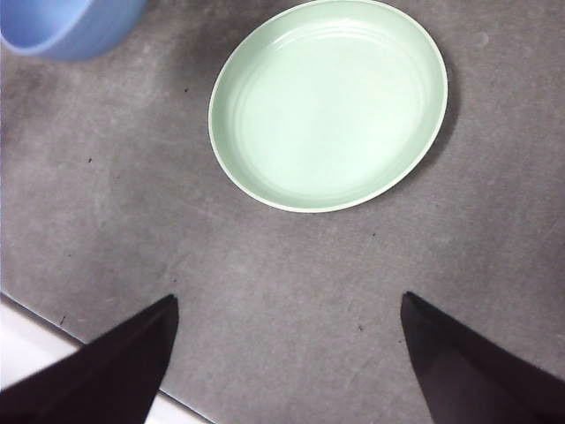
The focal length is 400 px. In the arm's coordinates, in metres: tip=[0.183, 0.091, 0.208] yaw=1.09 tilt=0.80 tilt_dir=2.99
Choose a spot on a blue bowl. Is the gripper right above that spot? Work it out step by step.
Blue bowl: pixel (48, 22)
Going straight down, the gripper lands at: (369, 343)
Offset right in the image: about -0.228 m
Offset up in the image: about 0.241 m
Image right, in the arm's axes = (cos(yaw), sin(yaw)) = (cos(1.09), sin(1.09)) = (0.462, 0.887)
Image up, in the arm's axes = (-sin(yaw), cos(yaw)) = (-0.887, 0.462)
Move = offset right * image right + offset up * image up = -0.228 * (0.462, 0.887) + 0.241 * (-0.887, 0.462) = (-0.319, -0.091) m
New position = tip + move = (0.183, 0.091) + (-0.319, -0.091) = (-0.136, 0.000) m
Length of the move = sqrt((-0.319)^2 + (-0.091)^2) = 0.332 m
Lined up (within 0.02 m)? 0.332 >= 0.02, so no
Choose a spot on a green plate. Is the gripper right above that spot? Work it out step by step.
Green plate: pixel (328, 102)
Going straight down, the gripper lands at: (369, 343)
Offset right in the image: about -0.022 m
Offset up in the image: about 0.207 m
Image right, in the arm's axes = (cos(yaw), sin(yaw)) = (cos(1.09), sin(1.09)) = (0.462, 0.887)
Image up, in the arm's axes = (-sin(yaw), cos(yaw)) = (-0.887, 0.462)
Move = offset right * image right + offset up * image up = -0.022 * (0.462, 0.887) + 0.207 * (-0.887, 0.462) = (-0.194, 0.076) m
New position = tip + move = (0.183, 0.091) + (-0.194, 0.076) = (-0.011, 0.167) m
Length of the move = sqrt((-0.194)^2 + 0.076^2) = 0.208 m
Lined up (within 0.02 m)? 0.208 >= 0.02, so no
